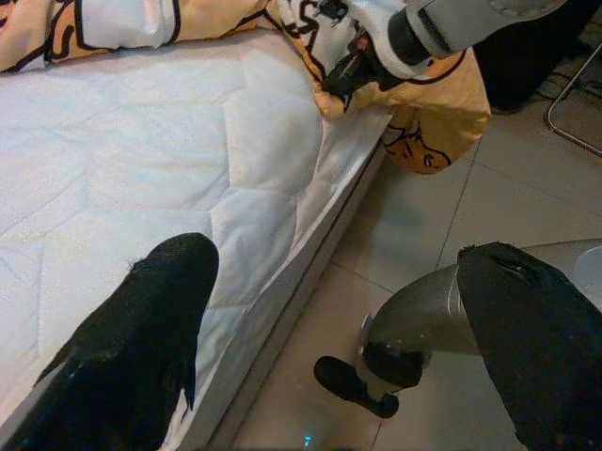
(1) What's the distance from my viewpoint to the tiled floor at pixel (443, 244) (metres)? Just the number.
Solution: 1.022
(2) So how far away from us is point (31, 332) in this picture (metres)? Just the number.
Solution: 0.255
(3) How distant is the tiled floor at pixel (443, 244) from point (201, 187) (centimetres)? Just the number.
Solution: 82.7
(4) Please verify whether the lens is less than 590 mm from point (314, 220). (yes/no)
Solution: yes
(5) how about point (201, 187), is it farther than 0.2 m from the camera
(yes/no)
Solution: yes
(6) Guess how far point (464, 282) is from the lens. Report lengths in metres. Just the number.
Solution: 0.097
